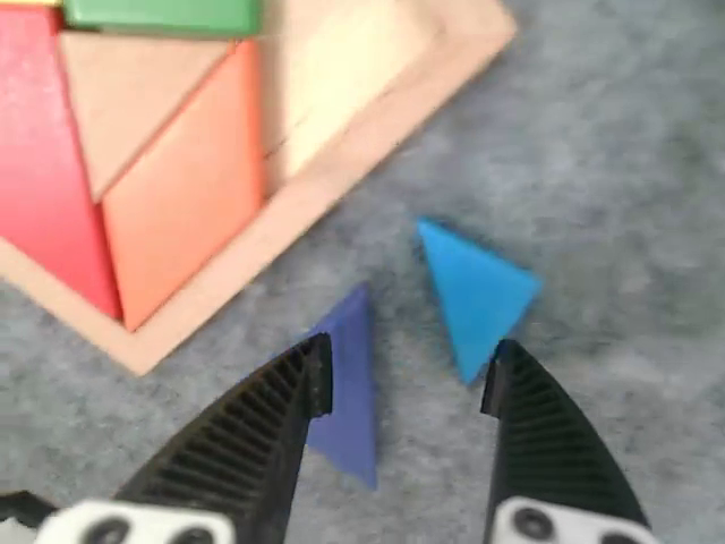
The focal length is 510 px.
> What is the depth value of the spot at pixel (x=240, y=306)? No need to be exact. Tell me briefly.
Roughly 0.14 m from the viewpoint.
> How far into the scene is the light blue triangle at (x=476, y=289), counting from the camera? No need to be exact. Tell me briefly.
0.13 m.
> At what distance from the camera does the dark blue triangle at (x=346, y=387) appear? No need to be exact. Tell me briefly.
Maybe 0.14 m.
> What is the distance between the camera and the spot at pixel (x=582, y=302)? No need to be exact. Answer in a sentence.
It's roughly 0.14 m from the lens.
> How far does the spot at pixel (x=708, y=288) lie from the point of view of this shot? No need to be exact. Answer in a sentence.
The spot at pixel (x=708, y=288) sits about 0.14 m away.
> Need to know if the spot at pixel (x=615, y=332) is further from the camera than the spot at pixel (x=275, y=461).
yes
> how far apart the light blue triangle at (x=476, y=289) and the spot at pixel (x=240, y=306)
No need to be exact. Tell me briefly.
approx 0.06 m
